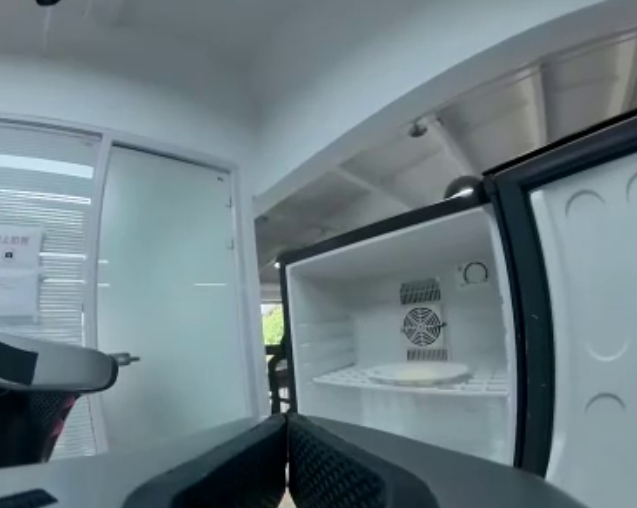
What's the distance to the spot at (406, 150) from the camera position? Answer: approximately 11.9 ft
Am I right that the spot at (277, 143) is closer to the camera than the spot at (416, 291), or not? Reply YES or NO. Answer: NO
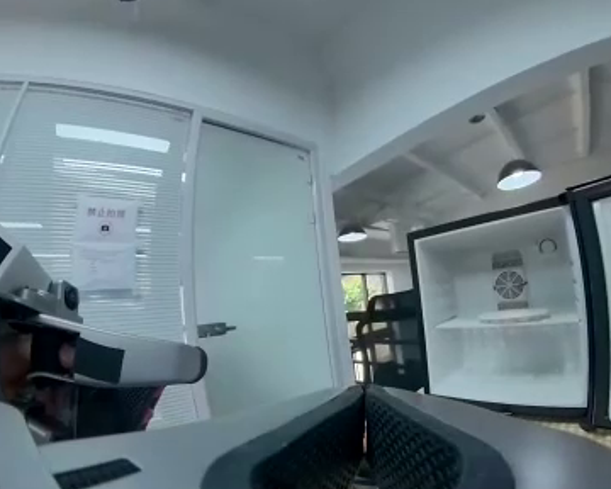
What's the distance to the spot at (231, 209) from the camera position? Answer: approximately 5.4 ft
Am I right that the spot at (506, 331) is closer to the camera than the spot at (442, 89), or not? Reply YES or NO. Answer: YES
